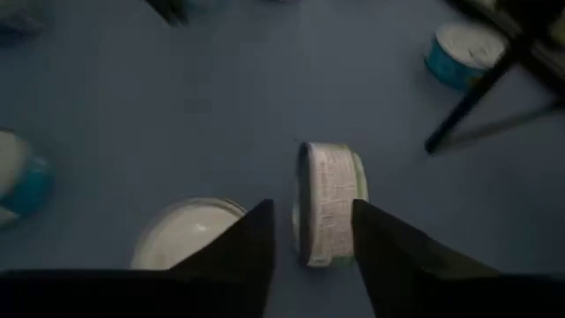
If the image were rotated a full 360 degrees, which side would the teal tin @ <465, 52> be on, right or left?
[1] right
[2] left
1
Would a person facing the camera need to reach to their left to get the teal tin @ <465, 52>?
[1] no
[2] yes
2
